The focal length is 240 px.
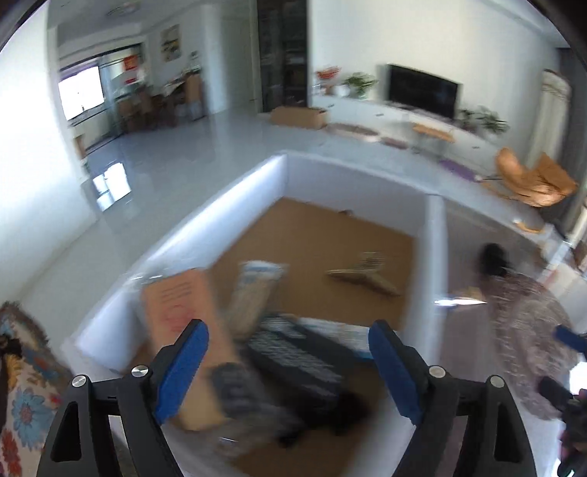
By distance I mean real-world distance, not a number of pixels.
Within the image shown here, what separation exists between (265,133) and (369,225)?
8.361 feet

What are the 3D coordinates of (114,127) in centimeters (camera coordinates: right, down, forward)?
(-359.5, -238.2, 343.2)

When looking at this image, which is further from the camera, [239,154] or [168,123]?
[168,123]

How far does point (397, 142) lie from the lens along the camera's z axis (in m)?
2.489

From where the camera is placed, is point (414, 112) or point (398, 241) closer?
point (398, 241)

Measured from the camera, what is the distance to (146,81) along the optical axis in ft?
11.732

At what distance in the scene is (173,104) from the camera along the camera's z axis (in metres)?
3.179

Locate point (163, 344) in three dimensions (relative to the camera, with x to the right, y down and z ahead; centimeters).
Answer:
(-12.1, 9.6, 18.2)

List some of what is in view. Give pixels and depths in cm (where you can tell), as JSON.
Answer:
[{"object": "floral cloth", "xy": [26, 401]}, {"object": "white container", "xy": [285, 173], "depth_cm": 47.2}, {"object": "orange bagged phone case", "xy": [180, 312], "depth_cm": 20.5}, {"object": "black odor-bar box", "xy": [292, 358], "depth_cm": 19.3}, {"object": "wrapped packet", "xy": [254, 293], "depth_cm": 29.6}]

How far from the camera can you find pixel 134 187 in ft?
5.875

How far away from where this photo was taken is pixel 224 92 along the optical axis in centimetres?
369.2

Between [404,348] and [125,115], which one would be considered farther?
[125,115]

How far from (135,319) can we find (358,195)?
40.6 centimetres

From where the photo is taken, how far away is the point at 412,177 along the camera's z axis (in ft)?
6.065

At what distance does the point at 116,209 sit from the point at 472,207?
7.161 ft

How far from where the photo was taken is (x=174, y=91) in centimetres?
307.0

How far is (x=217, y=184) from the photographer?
1731mm

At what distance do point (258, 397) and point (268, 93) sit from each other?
3610 mm
